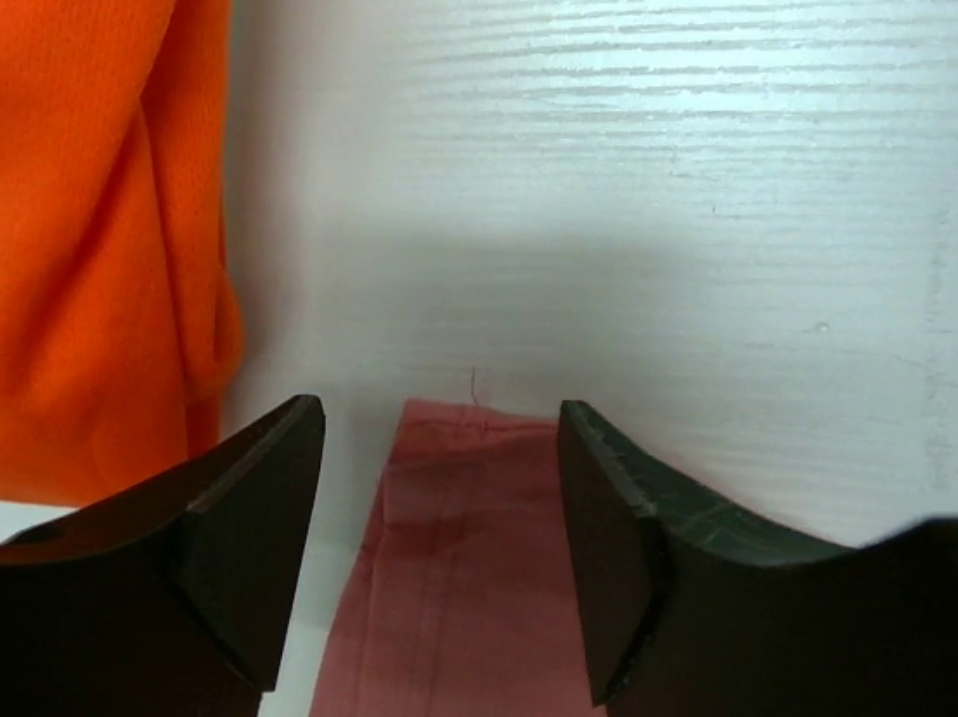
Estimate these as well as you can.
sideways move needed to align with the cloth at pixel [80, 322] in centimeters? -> left: 6.5cm
